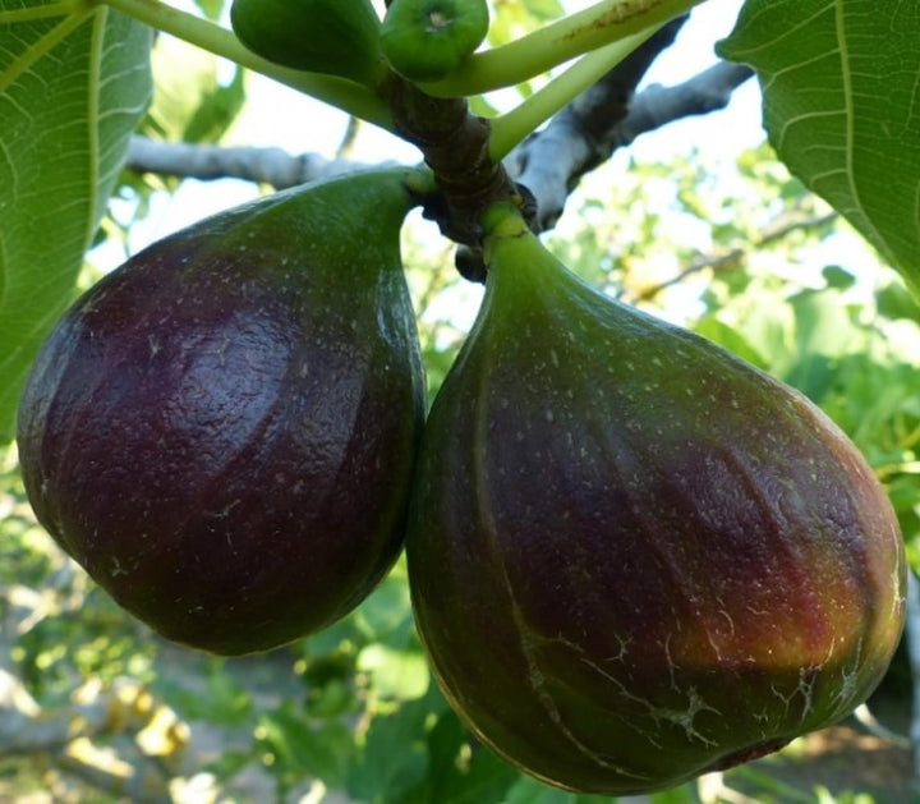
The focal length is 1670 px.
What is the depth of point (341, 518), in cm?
17.5
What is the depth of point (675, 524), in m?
0.164
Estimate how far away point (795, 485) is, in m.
0.168
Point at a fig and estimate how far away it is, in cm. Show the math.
Position in the image: (636, 542)
Endpoints: (473, 327), (790, 736)
Size in pixels = √((790 - 473)² + (736 - 327)²) = 517 px
Actual size ≈ 5.2 cm
Depth = focal length · actual size / size in pixels = 1670 · 5.2 / 517 = 16.8 cm
